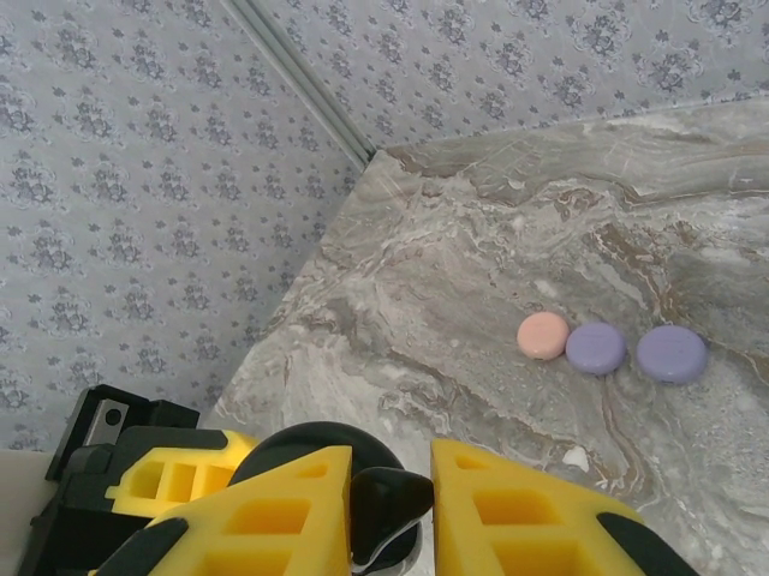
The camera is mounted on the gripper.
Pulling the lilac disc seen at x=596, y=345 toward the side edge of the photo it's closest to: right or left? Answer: right
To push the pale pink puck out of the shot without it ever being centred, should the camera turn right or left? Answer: left
